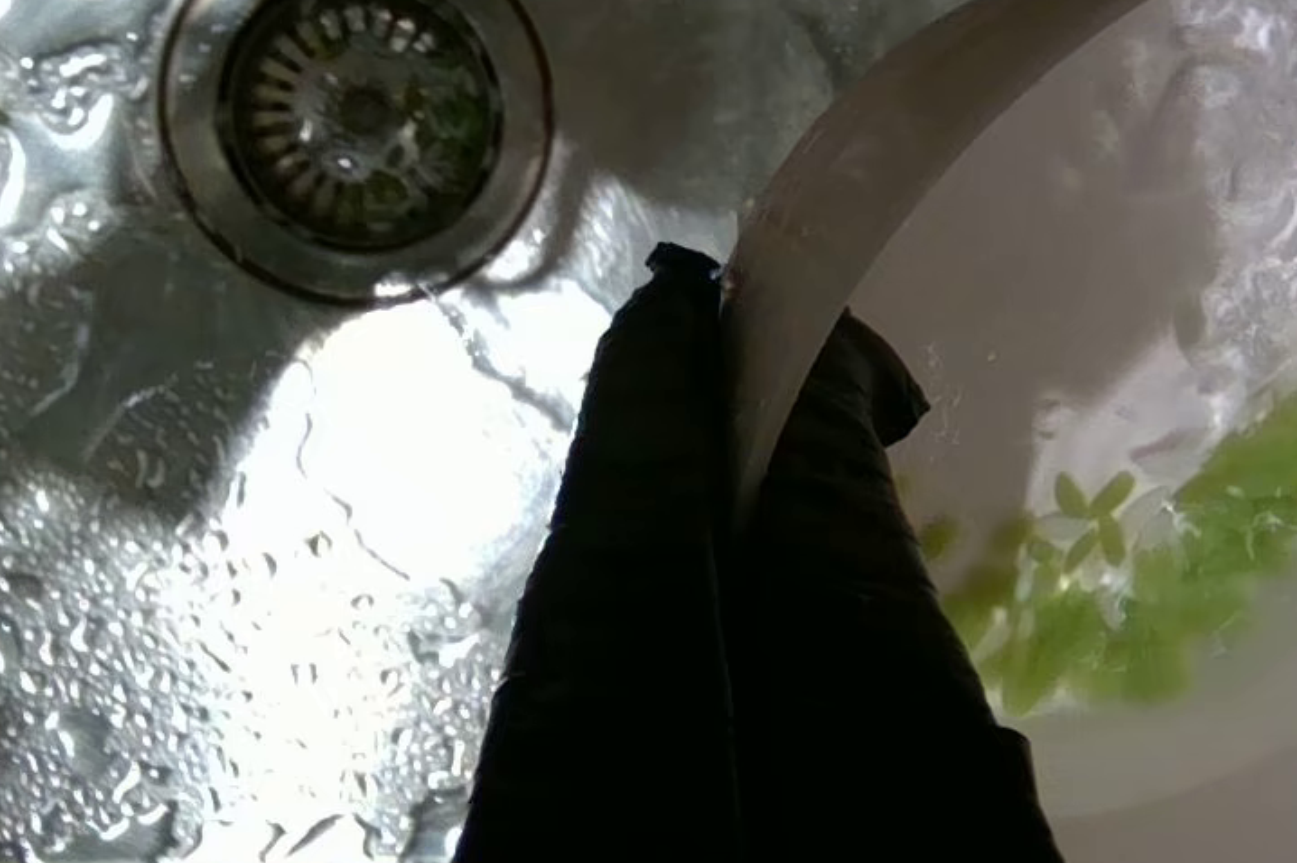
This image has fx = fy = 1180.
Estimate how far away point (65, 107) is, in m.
0.341
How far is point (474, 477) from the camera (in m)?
0.398
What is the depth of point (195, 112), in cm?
34.8
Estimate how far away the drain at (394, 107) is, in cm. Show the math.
Physical size: about 11.5 cm
Edges: (161, 107), (548, 107)
Size in the image = 548 - 161 = 387 px
Distance = focal length * physical size / size in the image = 1180 * 11.5 / 387 = 35.1 cm
